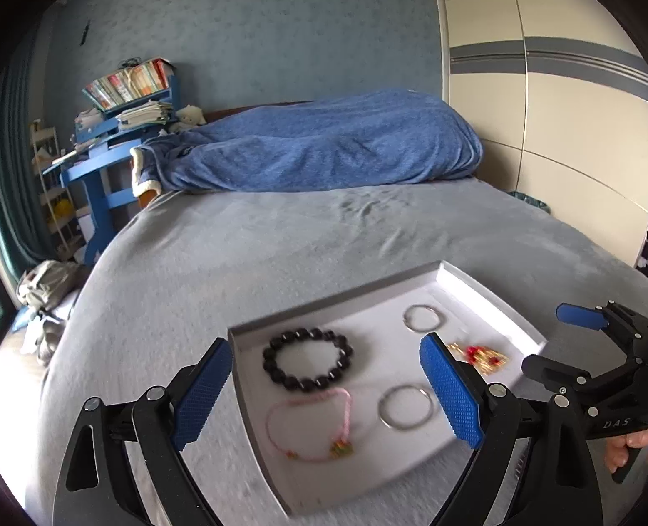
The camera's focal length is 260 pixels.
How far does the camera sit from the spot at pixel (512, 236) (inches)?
19.1 in
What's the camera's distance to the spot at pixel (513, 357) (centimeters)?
21.8 cm
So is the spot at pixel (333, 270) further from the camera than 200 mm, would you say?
yes
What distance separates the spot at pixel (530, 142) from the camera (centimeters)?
98.2 cm
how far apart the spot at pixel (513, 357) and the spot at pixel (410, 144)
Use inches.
33.5 in
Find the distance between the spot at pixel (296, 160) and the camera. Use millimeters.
832 mm
